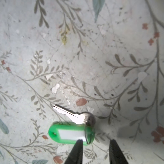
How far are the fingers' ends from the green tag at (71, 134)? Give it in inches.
1.0 inches
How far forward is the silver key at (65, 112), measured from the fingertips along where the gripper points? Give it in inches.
0.8 inches
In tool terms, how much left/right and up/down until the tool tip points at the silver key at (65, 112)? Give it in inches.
1.1 inches to the left, then 0.8 inches up
